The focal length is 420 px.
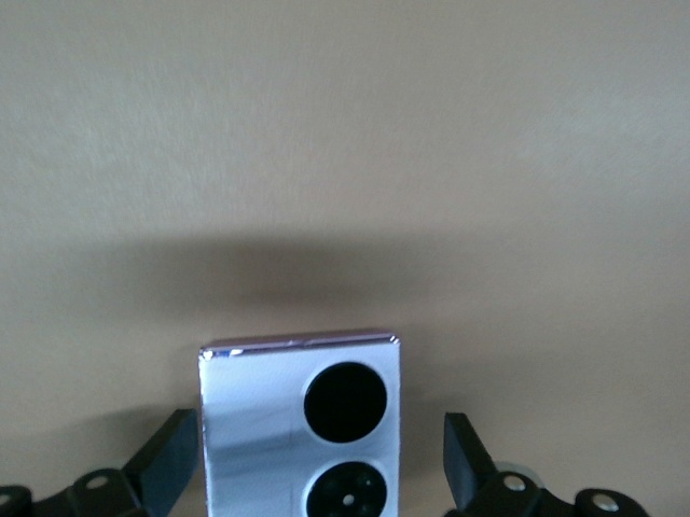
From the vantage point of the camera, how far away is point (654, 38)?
193mm

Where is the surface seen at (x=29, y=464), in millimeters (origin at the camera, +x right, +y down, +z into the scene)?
(-115, 73, 150)

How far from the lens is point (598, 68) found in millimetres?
187

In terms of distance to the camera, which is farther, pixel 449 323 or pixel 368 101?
pixel 449 323

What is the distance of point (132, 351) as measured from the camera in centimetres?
15.4

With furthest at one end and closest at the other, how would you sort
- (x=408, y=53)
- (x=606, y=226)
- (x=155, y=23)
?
(x=606, y=226) → (x=408, y=53) → (x=155, y=23)

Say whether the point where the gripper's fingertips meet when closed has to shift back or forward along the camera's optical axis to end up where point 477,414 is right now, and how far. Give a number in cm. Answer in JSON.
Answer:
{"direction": "forward", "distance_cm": 2.9}

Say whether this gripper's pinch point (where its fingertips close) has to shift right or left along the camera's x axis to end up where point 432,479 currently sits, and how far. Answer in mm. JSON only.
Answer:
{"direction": "right", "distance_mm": 50}

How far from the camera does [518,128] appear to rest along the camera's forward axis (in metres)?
0.181

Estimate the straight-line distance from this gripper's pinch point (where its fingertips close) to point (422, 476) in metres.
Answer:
0.063

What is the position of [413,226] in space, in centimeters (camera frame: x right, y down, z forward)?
(2.7, -1.5, 17.6)

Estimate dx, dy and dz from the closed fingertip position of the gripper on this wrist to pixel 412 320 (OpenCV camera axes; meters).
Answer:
(0.038, -0.037, 0.017)

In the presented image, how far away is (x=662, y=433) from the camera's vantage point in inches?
8.90

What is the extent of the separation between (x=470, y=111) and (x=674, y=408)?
0.198m

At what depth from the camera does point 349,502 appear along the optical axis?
15.7 cm

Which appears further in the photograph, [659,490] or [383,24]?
[659,490]

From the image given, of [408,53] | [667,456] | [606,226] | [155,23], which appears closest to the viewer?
[155,23]

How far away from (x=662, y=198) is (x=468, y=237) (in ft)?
0.357

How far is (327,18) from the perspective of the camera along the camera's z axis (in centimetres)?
15.7

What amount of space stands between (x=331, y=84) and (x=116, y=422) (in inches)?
5.99

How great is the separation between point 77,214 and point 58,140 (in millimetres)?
25

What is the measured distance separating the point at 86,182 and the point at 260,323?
0.259 feet

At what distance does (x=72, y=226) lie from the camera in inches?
5.67

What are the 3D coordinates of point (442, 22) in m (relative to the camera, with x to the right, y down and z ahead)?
(0.038, -0.097, 0.167)

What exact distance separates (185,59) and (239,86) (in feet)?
0.065

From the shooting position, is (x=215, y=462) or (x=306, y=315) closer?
(x=215, y=462)

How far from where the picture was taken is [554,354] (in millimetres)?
200
